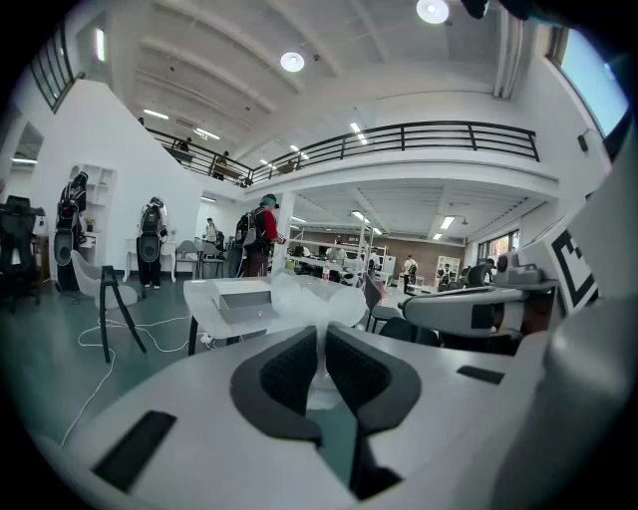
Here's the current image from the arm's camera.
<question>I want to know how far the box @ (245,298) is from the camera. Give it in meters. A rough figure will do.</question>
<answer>About 0.60 m</answer>
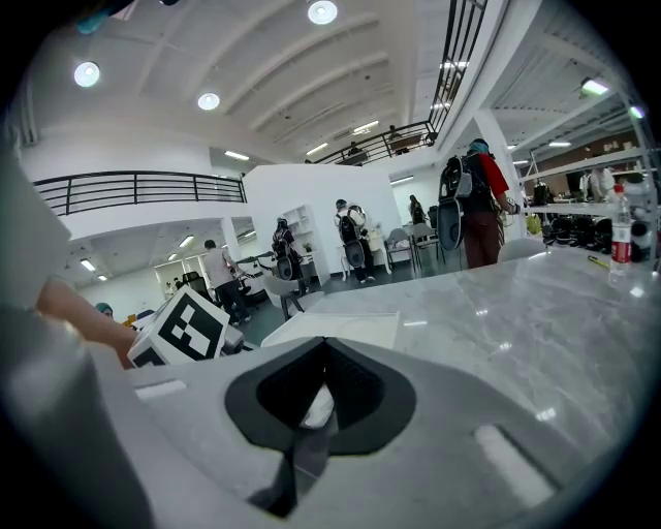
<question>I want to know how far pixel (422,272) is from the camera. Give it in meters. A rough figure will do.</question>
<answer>About 2.40 m</answer>
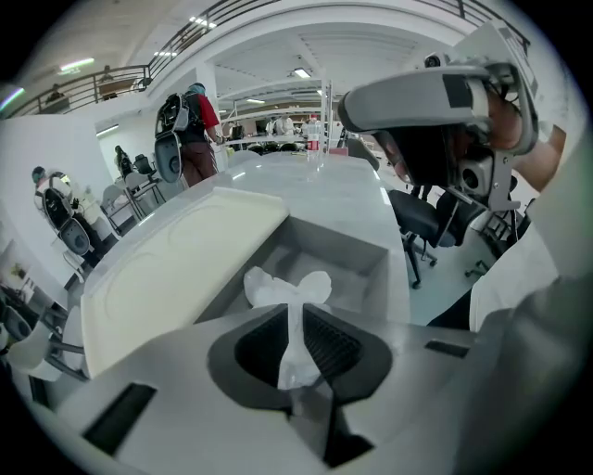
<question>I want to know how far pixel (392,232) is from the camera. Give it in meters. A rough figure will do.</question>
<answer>About 0.24 m</answer>
